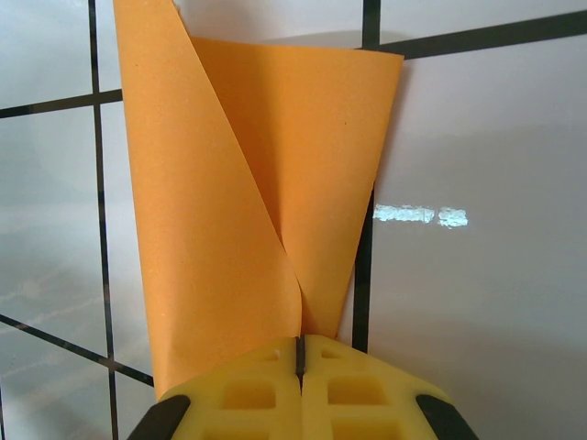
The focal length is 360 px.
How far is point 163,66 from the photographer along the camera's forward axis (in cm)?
8.5

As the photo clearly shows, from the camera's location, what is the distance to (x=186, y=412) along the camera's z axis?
0.194ft

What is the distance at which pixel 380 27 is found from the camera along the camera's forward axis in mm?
78

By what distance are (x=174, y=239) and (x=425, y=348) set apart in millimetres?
67

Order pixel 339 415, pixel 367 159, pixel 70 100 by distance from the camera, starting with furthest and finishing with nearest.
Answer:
pixel 70 100
pixel 367 159
pixel 339 415

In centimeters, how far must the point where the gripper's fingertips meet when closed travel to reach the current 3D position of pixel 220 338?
2.3

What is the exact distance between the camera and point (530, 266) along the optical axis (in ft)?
0.227

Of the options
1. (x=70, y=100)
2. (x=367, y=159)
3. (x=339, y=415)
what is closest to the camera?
(x=339, y=415)

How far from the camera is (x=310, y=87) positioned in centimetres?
8.0

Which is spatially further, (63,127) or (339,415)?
(63,127)

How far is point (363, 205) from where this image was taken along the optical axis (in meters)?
0.082

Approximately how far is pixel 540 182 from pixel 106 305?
0.468 feet

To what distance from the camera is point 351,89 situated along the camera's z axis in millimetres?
77

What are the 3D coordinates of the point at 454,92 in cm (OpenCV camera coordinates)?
(3.2, -2.7, 7.2)

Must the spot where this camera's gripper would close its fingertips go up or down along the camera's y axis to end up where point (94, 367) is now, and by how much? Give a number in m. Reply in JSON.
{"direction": "down", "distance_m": 0.024}

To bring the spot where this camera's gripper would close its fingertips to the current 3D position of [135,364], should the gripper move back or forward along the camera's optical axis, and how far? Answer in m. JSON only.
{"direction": "forward", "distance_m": 0.040}

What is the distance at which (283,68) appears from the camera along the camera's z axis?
0.083 metres

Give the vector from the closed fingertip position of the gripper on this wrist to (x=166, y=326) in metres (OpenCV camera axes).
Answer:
(-0.038, -0.005, 0.009)

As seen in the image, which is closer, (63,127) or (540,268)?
(540,268)

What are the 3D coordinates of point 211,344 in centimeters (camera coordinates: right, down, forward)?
(-2.3, 3.3, 10.0)

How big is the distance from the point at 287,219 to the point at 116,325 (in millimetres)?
90

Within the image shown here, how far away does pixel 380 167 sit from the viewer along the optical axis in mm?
81

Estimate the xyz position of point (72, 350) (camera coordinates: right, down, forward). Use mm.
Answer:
(-94, 54, 154)

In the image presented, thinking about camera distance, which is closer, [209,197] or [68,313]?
[209,197]

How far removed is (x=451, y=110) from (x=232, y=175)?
0.051m

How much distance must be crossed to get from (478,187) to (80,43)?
140mm

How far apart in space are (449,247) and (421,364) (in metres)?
0.028
